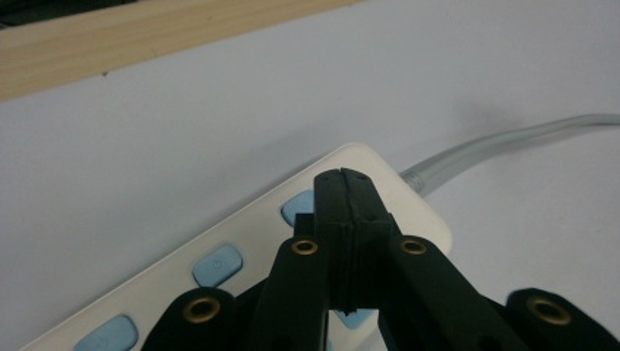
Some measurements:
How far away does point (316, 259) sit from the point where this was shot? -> About 69 millimetres from the camera.
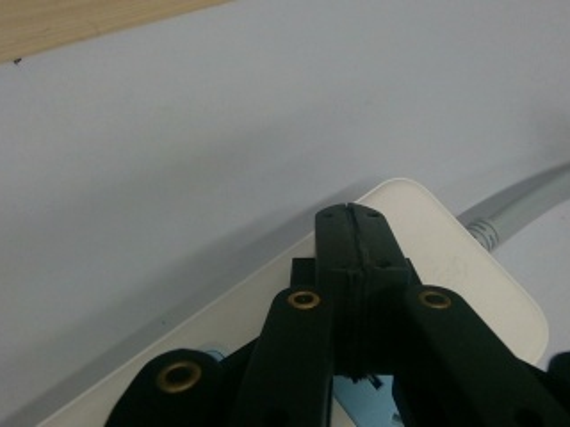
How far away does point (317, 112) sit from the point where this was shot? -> About 173 millimetres from the camera.
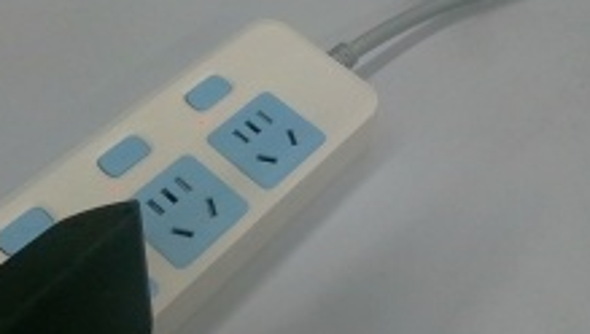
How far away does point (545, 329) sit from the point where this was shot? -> About 220 millimetres from the camera.
